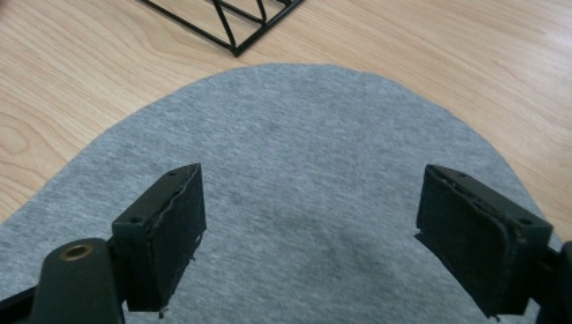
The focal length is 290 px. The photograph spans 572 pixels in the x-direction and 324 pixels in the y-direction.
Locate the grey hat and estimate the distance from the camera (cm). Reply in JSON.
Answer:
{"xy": [304, 149], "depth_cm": 15.6}

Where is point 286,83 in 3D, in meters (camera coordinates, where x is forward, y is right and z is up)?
(0.175, 0.001, 0.047)

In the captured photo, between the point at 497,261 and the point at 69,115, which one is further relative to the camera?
the point at 69,115

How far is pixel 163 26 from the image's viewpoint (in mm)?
201

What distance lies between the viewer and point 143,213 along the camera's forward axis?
2.58 inches

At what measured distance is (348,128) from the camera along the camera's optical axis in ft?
0.536

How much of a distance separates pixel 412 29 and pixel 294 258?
0.189 meters

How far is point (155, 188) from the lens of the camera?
78 mm

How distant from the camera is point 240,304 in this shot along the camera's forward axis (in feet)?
0.391

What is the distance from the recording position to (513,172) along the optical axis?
0.150 m

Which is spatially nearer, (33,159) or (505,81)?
(33,159)

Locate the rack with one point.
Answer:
(230,20)

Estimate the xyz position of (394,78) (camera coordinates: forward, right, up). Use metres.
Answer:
(0.191, 0.071, 0.054)

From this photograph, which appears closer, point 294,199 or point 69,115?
point 294,199

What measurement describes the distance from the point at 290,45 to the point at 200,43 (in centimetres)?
6.1

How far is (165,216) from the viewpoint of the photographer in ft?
0.224

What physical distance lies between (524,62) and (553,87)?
0.025 m

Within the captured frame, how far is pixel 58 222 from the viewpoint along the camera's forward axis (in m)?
0.128

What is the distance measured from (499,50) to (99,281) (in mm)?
267
